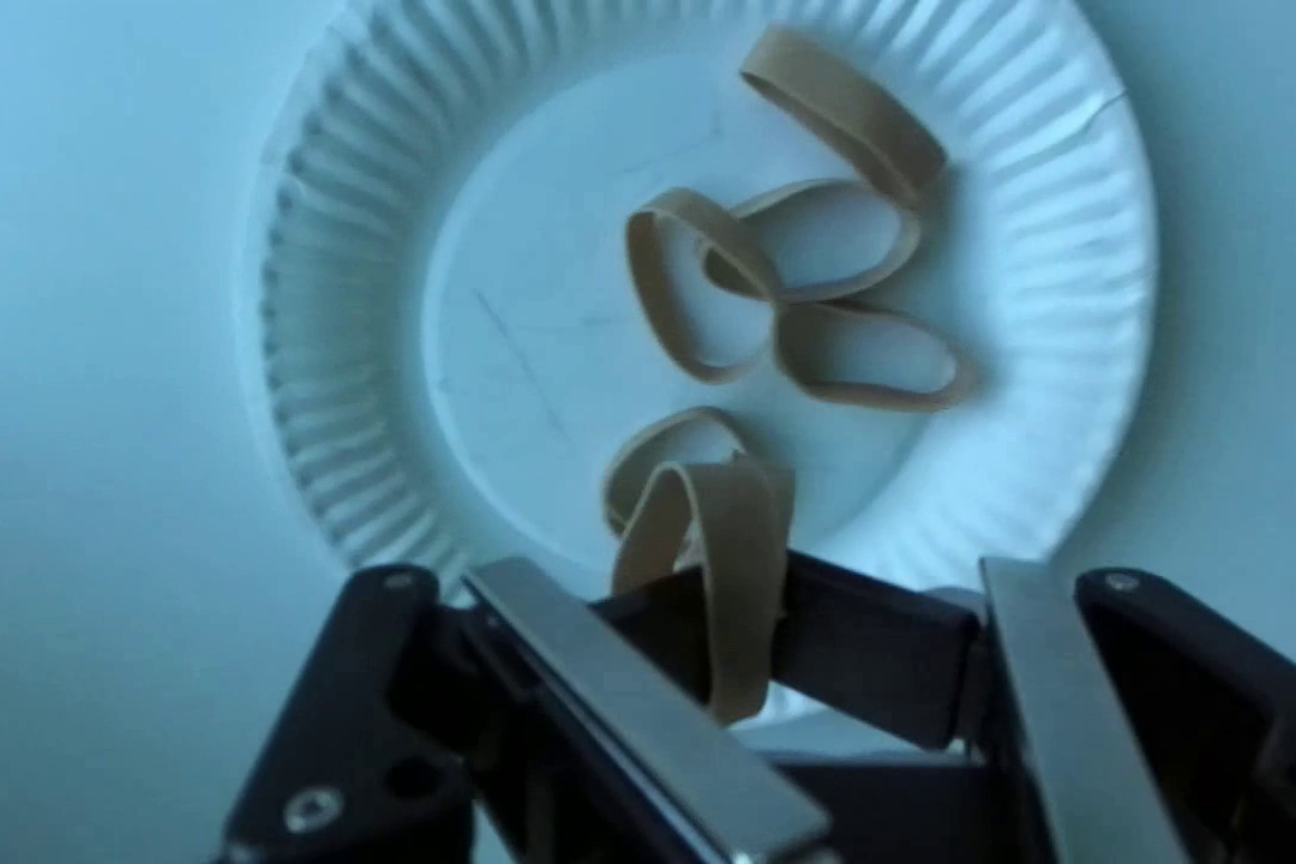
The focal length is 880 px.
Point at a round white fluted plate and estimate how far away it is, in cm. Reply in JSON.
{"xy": [493, 118], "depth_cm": 22.1}
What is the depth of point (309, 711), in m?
0.092
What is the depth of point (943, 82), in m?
0.214
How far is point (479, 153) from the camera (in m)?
0.224
